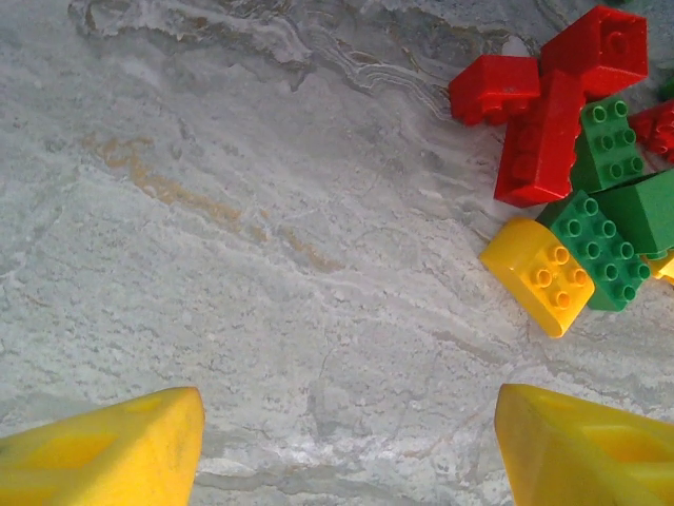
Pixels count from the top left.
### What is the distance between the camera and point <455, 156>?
22.2 centimeters

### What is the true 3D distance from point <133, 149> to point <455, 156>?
15.8 centimeters

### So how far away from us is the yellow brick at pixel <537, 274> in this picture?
20.4 centimeters

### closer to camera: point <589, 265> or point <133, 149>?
Point <133, 149>

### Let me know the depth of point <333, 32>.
20.8 centimeters

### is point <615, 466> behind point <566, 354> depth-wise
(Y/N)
N

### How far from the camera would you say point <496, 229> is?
22.6 centimeters

